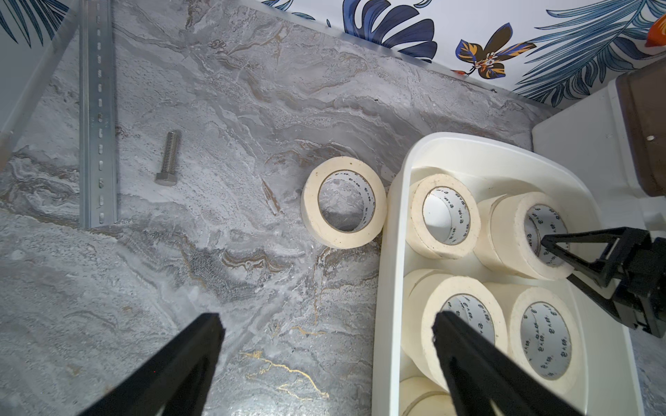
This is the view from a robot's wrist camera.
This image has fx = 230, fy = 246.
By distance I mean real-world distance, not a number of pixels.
[request] Please determine how far apart pixel (x=129, y=311) and pixel (x=327, y=115) are.
[reply] Approx. 34.1cm
[request] Which is further off, pixel (x=259, y=120) or pixel (x=511, y=135)?
[reply] Pixel (x=511, y=135)
[request] In this picture, how far from the camera is pixel (x=327, y=115)?
[reply] Approx. 37.0cm
[request] What's the depth to pixel (x=410, y=386)?
[reply] Approx. 28.4cm
[request] Camera-to-pixel (x=129, y=311) range?
[reply] Approx. 25.3cm
[request] What's the length of the vector from pixel (x=511, y=135) to pixel (x=259, y=120)?
[reply] Approx. 48.0cm
